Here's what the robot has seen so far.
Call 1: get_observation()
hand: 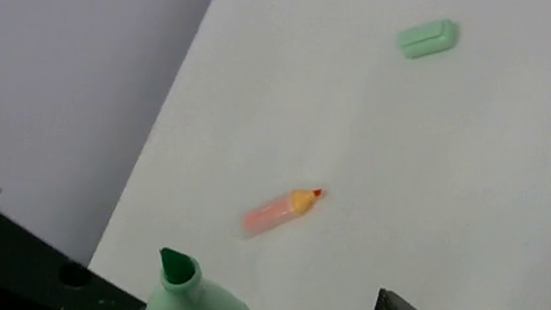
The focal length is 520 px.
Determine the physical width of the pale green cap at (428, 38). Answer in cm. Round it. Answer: 3 centimetres.
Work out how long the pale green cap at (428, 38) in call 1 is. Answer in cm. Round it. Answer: 5 centimetres.
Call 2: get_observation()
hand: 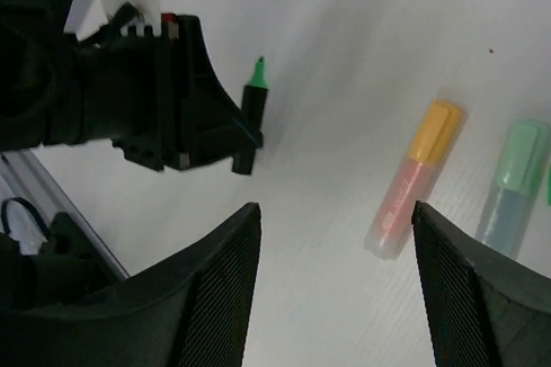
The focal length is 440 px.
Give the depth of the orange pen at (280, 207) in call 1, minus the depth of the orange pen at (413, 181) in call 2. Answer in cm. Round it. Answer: 16 centimetres.
